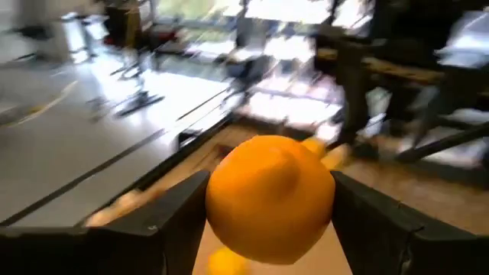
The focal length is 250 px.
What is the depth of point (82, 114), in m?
2.842
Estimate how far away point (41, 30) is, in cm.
351.8
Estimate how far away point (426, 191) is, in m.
0.561
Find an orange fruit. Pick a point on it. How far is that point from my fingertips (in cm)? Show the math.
Where the fingertips would meet: pixel (269, 183), depth ≈ 11.0 cm
Orange fruit: pixel (270, 188), depth ≈ 8.3 cm
Forward = object depth - fingertip depth = 8.3 - 11.0 = -2.7 cm
Right of the fingertips ≈ -0.2 cm
Down from the fingertips ≈ -0.3 cm
Total distance = √(forward² + right² + down²) = √((-2.7)² + (-0.2)² + (-0.3)²) = 2.7 cm
